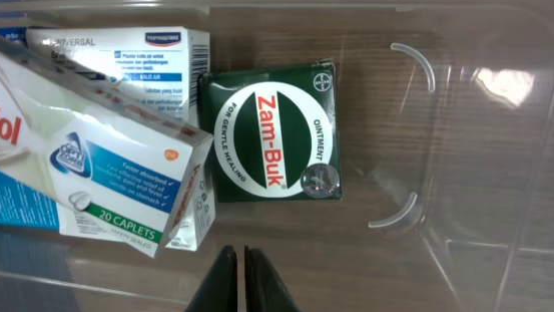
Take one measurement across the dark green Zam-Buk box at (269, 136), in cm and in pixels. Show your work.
True size ~ 6.2 cm
Edge pixels: (265, 69), (273, 199)
Size in the image = sqrt((273 - 265)**2 + (199 - 69)**2) = 130 px
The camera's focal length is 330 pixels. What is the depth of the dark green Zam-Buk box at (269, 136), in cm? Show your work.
Depth = focal length * true size / size in the image = 330 * 6.2 / 130 = 15.7 cm
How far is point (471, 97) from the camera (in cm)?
16.1
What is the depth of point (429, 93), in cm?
16.3
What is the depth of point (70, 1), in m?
0.185
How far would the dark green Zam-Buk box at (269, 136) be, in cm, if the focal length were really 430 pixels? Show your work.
Depth = focal length * true size / size in the image = 430 * 6.2 / 130 = 20.5 cm
